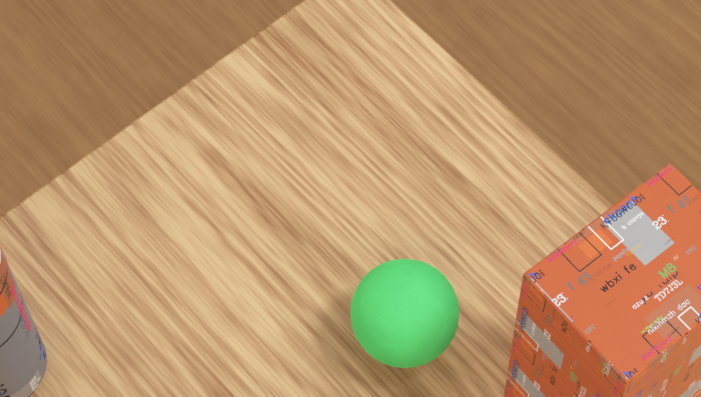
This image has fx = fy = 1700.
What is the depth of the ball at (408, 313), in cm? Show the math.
Actual size ≈ 5.6 cm
Opposite edges: (350, 313), (459, 313)
Apparent size = 459 − 350 = 109 px
Depth = focal length × actual size / apparent size = 1700 × 5.6 / 109 = 87.3 cm
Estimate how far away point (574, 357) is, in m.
0.747
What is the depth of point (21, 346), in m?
0.852
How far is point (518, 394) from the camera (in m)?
0.842
